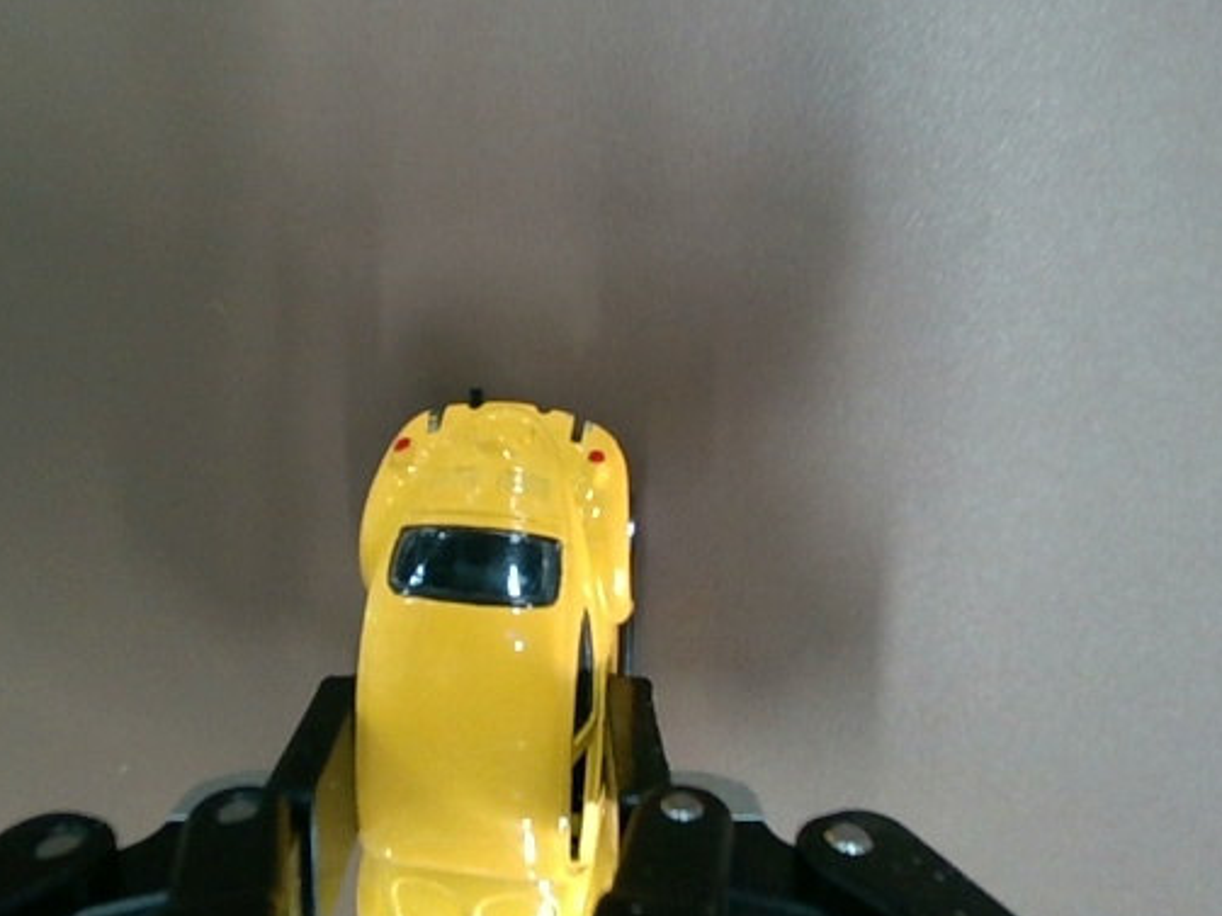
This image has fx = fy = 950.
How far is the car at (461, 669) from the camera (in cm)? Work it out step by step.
Real size ≈ 3.8 cm
Edge pixels: (359, 667), (609, 674)
Apparent size = √((609 - 359)² + (674 - 667)²) = 250 px
Distance = focal length × real size / apparent size = 950 × 3.8 / 250 = 14.4 cm
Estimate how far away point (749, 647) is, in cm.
16.5
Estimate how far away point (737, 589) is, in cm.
16.4
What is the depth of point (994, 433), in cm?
15.1
